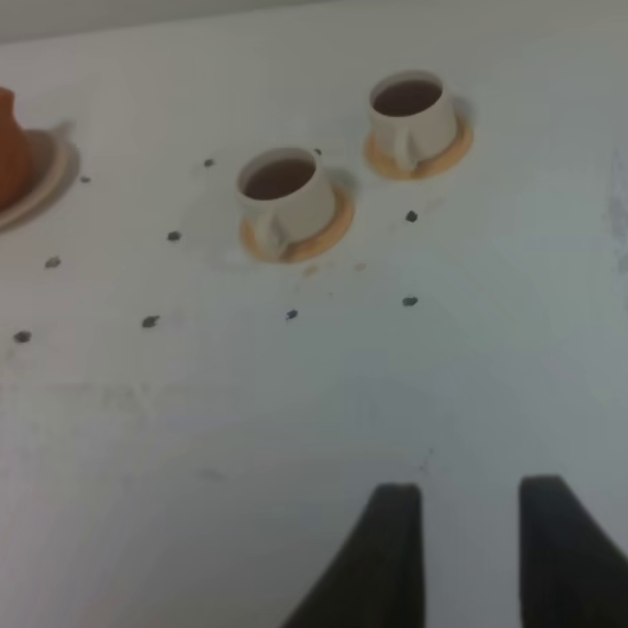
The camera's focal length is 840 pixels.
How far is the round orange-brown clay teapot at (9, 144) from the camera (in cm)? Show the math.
Real size ~ 8.1 cm
Endpoints: (9, 91), (9, 205)
Apparent size = 205 - 91 = 114 px
Distance from the camera = focal length * real size / apparent size = 840 * 8.1 / 114 = 59.7 cm
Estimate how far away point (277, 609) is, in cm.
38.2
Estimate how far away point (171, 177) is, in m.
0.606
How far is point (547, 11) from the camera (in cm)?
65.5
